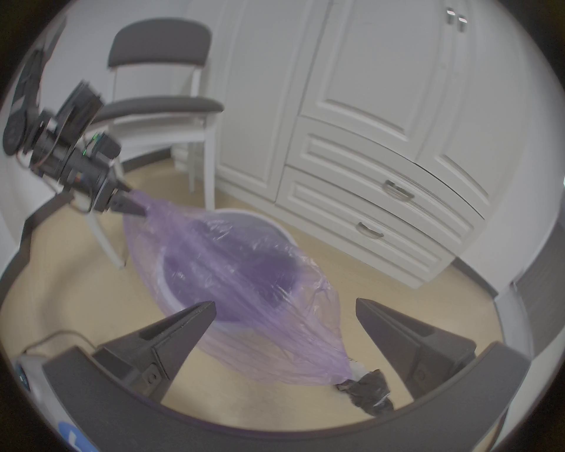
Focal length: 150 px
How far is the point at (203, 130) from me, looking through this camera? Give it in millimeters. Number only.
286
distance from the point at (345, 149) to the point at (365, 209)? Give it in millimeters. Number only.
220
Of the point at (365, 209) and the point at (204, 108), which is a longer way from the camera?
point at (365, 209)
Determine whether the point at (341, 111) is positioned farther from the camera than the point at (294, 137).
No
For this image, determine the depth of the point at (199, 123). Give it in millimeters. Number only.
271
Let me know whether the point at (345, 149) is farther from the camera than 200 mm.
Yes
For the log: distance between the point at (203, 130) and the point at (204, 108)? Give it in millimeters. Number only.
56
